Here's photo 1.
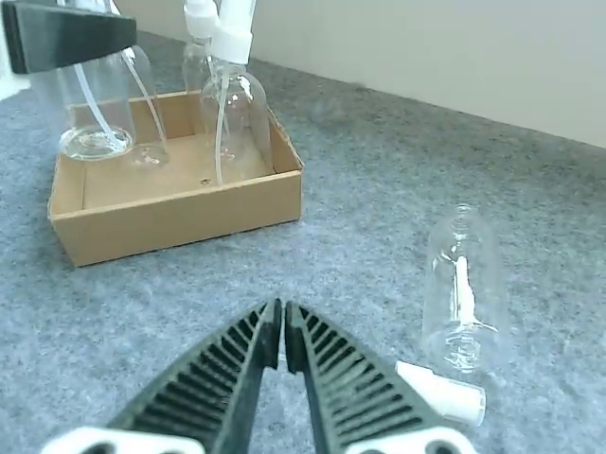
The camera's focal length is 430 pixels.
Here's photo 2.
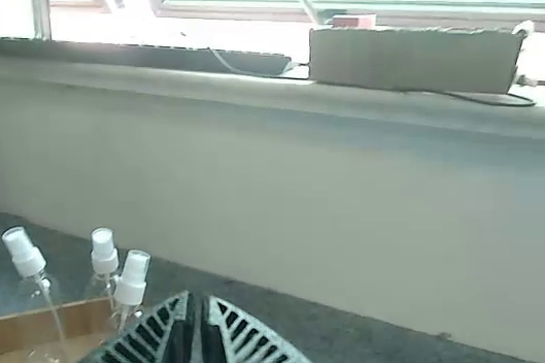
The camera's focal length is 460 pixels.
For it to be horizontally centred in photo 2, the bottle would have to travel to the right.
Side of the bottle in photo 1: right.
